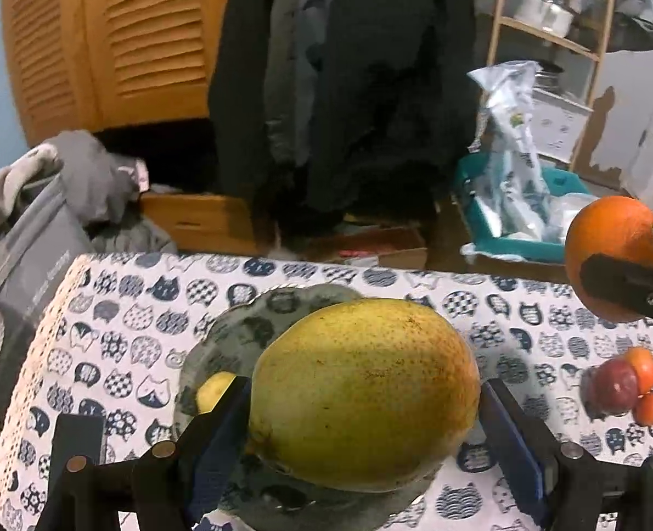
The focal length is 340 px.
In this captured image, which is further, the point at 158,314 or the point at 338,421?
the point at 158,314

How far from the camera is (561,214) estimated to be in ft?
1.74

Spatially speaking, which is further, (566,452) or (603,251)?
(603,251)

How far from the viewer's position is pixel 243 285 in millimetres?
391

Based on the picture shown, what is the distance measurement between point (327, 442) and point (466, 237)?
557 millimetres

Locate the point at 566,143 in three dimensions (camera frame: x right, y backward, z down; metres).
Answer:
(0.580, -0.639, -0.319)

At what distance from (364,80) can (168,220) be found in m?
0.64

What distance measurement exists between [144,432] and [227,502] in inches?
4.91

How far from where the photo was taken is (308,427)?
2.97 inches

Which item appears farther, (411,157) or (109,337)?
(411,157)

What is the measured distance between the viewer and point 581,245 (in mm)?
116

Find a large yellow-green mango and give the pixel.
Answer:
(363,392)

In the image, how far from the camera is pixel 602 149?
129.2 cm

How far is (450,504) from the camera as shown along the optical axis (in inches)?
8.80

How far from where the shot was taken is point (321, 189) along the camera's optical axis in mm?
564

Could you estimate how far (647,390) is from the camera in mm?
252

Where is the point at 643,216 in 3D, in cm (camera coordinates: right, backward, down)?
(14.0, -9.9, -2.6)

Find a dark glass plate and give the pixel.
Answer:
(237, 337)

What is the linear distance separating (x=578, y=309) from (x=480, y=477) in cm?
27.6
